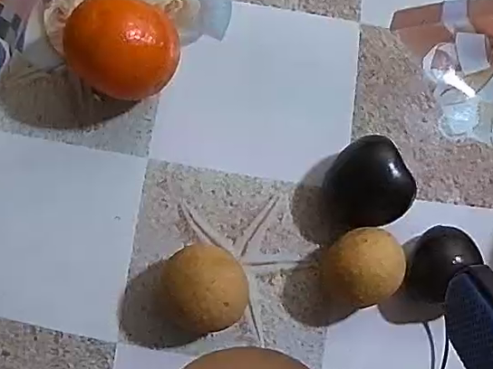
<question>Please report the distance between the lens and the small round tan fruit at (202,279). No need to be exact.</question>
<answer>15cm</answer>
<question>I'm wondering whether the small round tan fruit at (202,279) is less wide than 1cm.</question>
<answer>No</answer>
